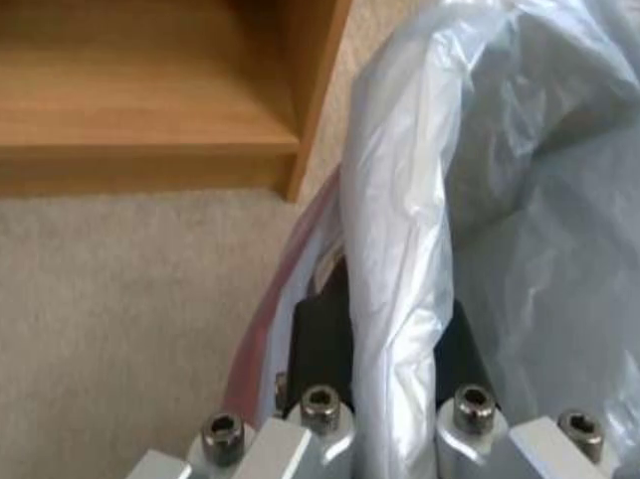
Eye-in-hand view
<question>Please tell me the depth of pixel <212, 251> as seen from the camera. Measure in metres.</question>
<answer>Its depth is about 0.464 metres.</answer>
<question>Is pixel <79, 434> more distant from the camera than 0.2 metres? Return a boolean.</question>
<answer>True</answer>
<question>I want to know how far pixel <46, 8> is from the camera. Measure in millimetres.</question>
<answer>About 444 millimetres.</answer>
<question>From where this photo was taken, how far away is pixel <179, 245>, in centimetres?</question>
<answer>Looks like 45.8 centimetres.</answer>
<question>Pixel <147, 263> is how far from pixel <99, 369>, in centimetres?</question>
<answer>approx 8.3 centimetres</answer>
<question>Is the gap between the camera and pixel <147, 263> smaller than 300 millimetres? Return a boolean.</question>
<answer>False</answer>
